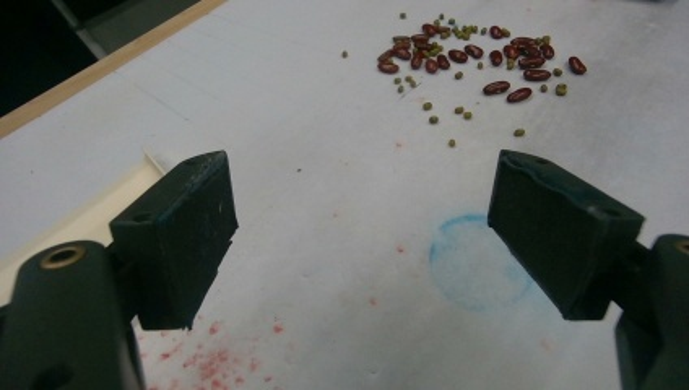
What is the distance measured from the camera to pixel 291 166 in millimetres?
224

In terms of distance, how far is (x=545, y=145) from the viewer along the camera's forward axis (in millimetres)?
195

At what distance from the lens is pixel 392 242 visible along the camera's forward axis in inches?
7.00

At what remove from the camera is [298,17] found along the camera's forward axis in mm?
349

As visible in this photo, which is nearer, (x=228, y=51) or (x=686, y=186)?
(x=686, y=186)

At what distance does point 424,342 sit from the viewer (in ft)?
0.482

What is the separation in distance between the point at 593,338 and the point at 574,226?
9.3 cm

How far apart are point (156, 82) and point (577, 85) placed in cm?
34.0

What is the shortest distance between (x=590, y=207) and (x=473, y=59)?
0.700 ft

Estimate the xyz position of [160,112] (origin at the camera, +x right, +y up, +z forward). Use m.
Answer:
(-0.154, 0.069, 0.293)

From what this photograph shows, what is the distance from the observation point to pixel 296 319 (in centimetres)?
16.3

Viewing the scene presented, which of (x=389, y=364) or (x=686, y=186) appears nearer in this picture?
(x=389, y=364)

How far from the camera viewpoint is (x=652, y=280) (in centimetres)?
6.3

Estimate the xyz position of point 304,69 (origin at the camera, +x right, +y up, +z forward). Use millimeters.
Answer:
(-33, 104, 290)

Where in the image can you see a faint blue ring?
[475, 260]

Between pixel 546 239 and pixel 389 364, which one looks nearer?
pixel 546 239

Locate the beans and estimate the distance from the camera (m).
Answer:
[473, 52], 0.254 m

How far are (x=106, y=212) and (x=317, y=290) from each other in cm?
15.7

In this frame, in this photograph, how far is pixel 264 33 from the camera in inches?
13.49
